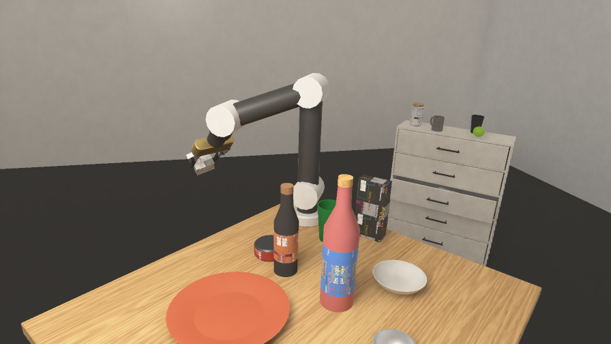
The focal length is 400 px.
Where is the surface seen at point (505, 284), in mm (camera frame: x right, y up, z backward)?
(490, -276, -985)

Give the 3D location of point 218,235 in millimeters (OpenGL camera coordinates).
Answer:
(-251, -182, -1160)

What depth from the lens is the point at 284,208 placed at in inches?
36.72

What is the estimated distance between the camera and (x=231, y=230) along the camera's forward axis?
3.898 feet

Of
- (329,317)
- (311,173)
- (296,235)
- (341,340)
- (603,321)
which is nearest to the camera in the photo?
(341,340)

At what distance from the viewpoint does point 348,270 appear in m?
0.839

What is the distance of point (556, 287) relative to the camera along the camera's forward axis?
8.038ft

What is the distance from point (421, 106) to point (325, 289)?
6.587 feet

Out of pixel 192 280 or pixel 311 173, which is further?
pixel 311 173

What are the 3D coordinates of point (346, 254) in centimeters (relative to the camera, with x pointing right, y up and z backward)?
(8.4, -16.9, -82.2)

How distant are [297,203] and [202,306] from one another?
17.26 inches

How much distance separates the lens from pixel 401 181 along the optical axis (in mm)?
2670

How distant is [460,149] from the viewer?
8.142 ft

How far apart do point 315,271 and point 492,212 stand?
5.924 ft

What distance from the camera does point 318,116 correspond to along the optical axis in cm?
112.6

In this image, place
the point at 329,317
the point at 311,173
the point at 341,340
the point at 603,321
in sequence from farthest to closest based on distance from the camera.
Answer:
the point at 603,321 > the point at 311,173 > the point at 329,317 > the point at 341,340

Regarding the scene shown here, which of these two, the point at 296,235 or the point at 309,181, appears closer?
the point at 296,235

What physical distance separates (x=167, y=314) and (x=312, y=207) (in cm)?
52.0

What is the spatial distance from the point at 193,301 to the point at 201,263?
160mm

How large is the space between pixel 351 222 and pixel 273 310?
0.838 ft

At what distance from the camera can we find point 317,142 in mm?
1156

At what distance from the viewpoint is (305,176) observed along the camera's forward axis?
1.184 metres

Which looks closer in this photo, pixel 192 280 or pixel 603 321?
pixel 192 280
